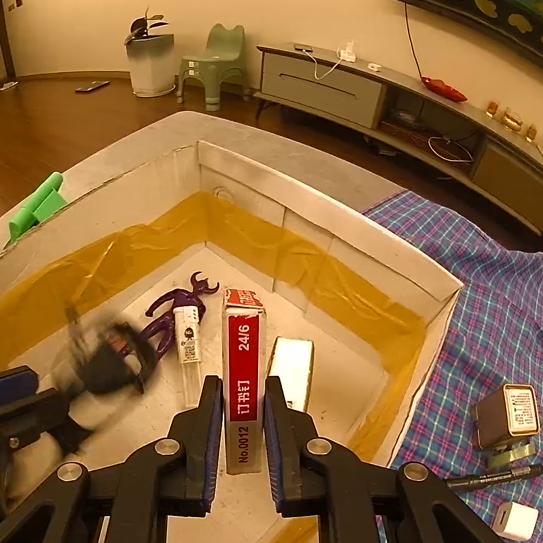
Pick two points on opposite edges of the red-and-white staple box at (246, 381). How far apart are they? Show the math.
Physical span ≈ 1.2 cm
Edge pixels: (224, 381), (260, 381)
Span in the image = 260 − 224 = 36 px
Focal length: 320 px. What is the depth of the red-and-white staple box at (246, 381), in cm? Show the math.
Distance from the camera = focal length × physical span ÷ span in the image = 320 × 1.2 ÷ 36 = 10.7 cm
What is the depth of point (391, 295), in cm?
19.4
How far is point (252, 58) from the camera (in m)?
1.492
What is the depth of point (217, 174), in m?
0.238
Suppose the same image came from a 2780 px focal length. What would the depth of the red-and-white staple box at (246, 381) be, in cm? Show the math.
Distance from the camera = focal length × physical span ÷ span in the image = 2780 × 1.2 ÷ 36 = 92.7 cm
